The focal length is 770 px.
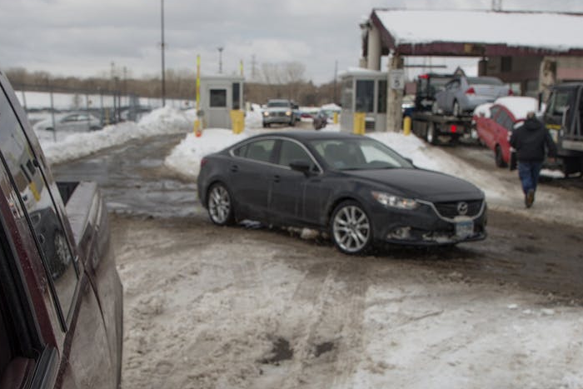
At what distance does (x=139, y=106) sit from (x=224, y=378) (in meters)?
45.3

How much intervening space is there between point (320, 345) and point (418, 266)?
3.16m

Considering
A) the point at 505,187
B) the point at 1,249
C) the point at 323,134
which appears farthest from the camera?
the point at 505,187

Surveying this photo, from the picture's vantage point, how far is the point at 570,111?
18.3m

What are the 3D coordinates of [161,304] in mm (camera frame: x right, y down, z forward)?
(-1220, 1034, 7148)

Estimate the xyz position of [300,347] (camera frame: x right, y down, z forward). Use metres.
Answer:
(0.07, 1.21, 6.01)

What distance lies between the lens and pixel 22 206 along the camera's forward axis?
2.21m

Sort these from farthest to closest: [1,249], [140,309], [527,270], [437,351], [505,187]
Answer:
[505,187] → [527,270] → [140,309] → [437,351] → [1,249]

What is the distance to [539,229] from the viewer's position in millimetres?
12095

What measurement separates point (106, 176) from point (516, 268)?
12100 millimetres

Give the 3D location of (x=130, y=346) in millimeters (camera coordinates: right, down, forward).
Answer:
(-1268, 1190, 5931)

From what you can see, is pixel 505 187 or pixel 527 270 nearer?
pixel 527 270

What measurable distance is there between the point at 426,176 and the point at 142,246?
148 inches

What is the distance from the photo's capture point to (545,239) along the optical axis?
11.2m

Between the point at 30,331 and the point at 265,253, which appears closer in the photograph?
the point at 30,331

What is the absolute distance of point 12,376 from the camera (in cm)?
186

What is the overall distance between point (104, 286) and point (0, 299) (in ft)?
4.21

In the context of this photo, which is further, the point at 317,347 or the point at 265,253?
the point at 265,253

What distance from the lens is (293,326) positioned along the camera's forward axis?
6581 mm

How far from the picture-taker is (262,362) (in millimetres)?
5658

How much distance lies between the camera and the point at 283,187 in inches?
412

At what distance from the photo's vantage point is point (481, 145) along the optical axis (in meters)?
27.7

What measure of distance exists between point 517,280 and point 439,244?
44.2 inches
